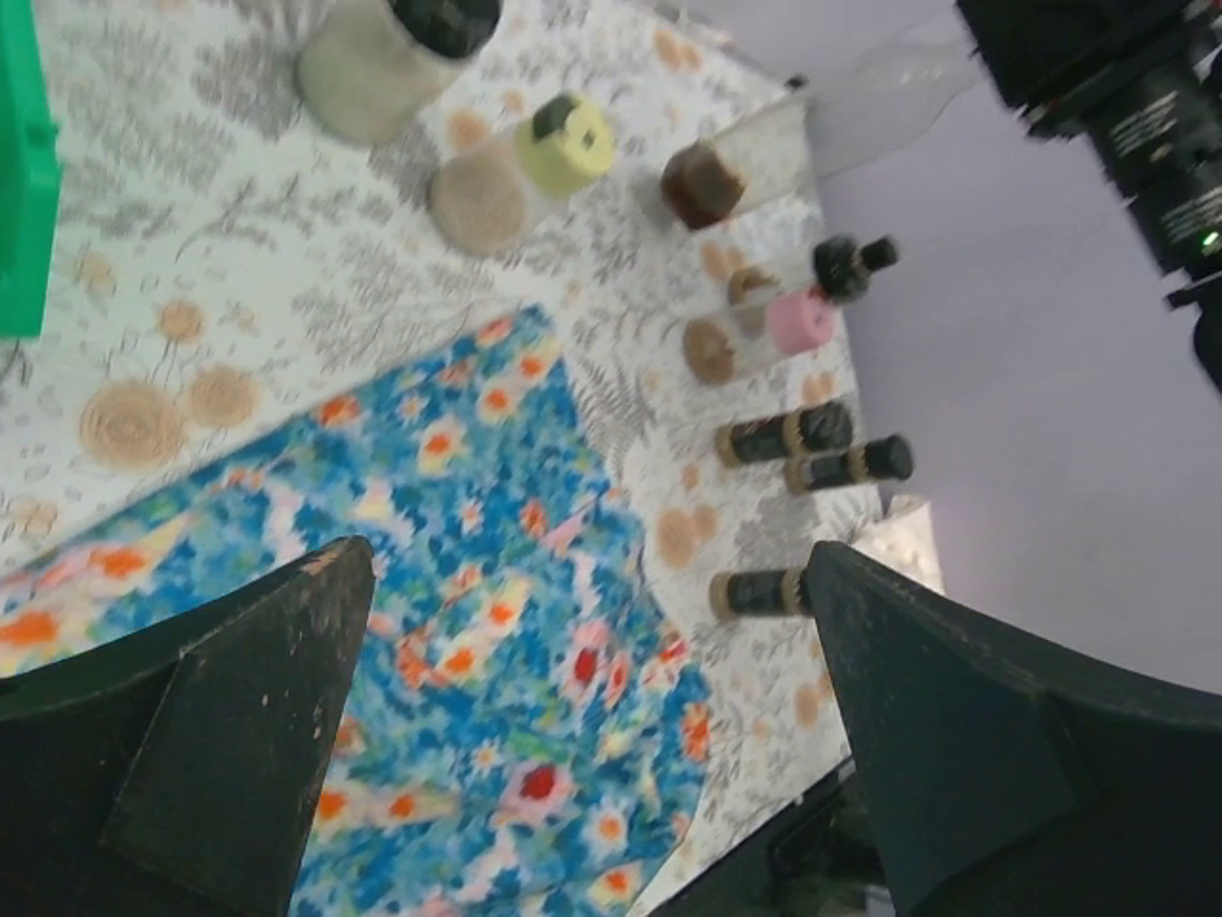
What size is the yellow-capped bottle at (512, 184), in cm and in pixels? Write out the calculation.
Physical span: about 11.8 cm
Edges: (439, 229), (610, 125)
Span in the image = sqrt((610 - 439)^2 + (229 - 125)^2) = 200 px
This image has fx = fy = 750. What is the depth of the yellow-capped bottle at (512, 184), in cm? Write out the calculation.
Distance = focal length * physical span / span in the image = 750 * 11.8 / 200 = 44.2 cm
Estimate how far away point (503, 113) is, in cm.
51.7
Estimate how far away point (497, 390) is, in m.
0.46
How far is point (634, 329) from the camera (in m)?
0.58
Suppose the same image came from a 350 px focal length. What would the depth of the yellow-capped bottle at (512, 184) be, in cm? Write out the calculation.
Distance = focal length * physical span / span in the image = 350 * 11.8 / 200 = 20.6 cm
